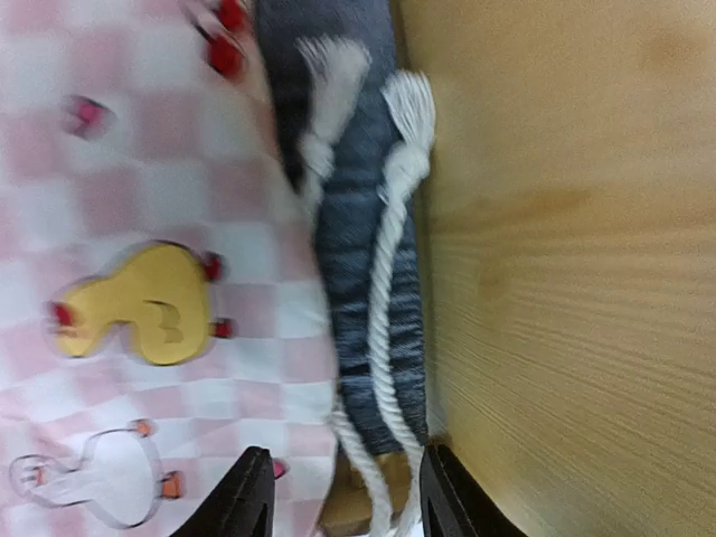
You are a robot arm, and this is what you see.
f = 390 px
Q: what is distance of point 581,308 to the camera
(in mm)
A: around 66 millimetres
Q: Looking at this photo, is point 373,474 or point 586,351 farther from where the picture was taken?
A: point 373,474
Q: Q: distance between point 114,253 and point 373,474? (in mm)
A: around 105 millimetres
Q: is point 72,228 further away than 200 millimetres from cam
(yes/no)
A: no
